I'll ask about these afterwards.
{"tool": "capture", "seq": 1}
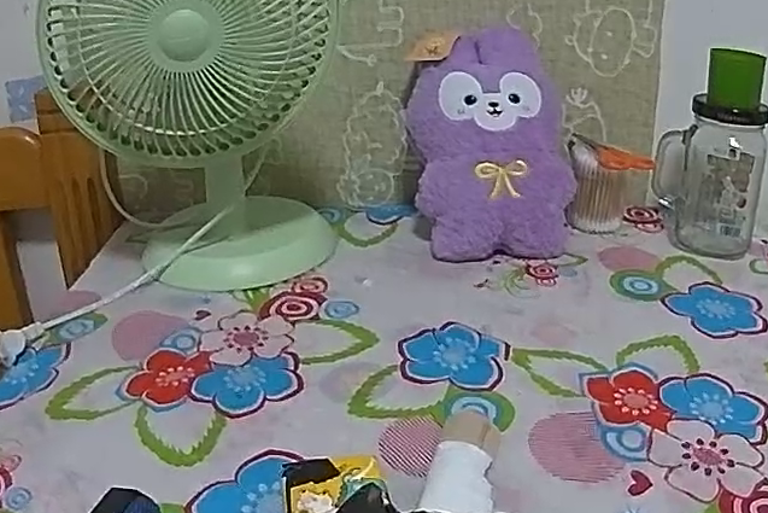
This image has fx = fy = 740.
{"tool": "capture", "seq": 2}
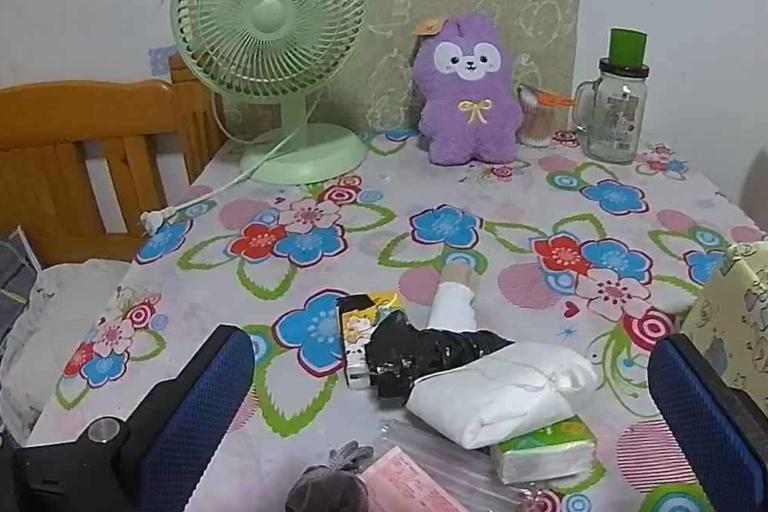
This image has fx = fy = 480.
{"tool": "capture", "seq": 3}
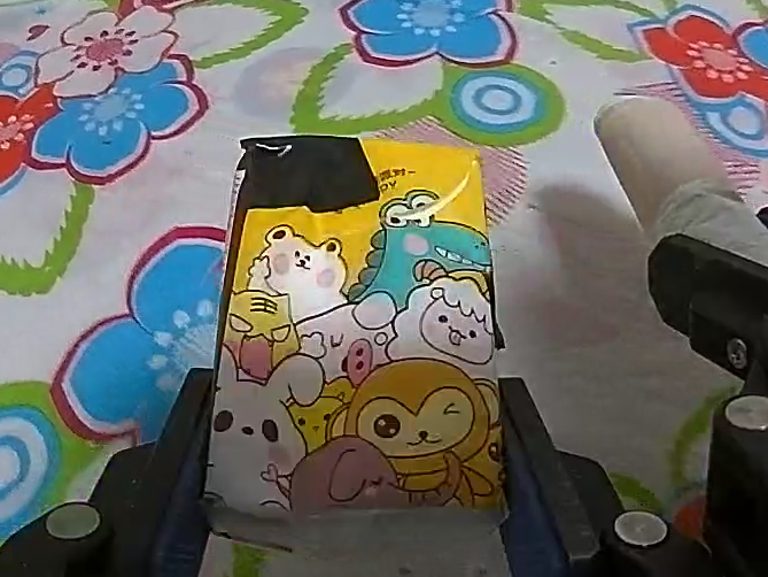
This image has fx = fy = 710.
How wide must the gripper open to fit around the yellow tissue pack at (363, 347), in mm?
Roughly 46 millimeters.
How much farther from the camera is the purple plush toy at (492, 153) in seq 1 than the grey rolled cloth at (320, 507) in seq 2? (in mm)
450 millimeters.
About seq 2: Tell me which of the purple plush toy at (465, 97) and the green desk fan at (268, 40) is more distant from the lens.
The purple plush toy.
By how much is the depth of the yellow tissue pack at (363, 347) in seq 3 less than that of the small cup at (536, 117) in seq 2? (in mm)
565 millimeters.
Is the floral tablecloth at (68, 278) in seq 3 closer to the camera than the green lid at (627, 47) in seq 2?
Yes.
